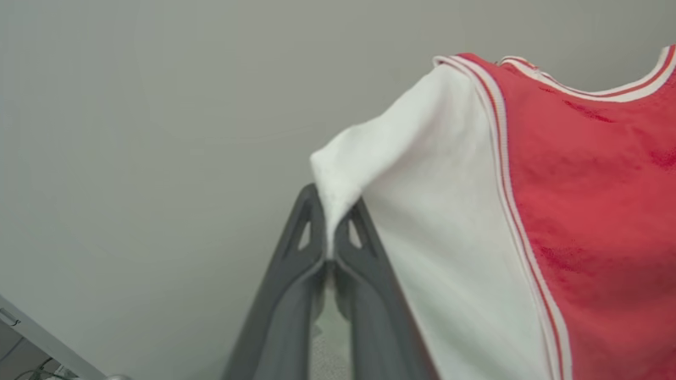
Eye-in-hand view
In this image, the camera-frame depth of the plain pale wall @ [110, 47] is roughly 0.383 meters.
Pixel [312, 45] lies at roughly 0.466 meters from the camera.
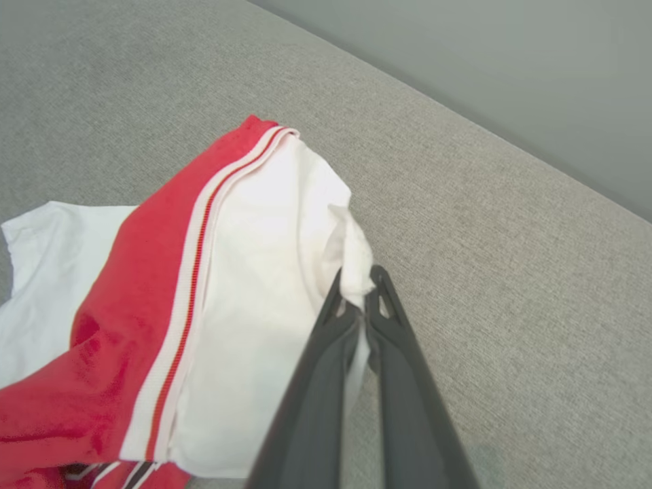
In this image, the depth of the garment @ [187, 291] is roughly 0.144 meters.
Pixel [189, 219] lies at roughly 0.152 meters from the camera.
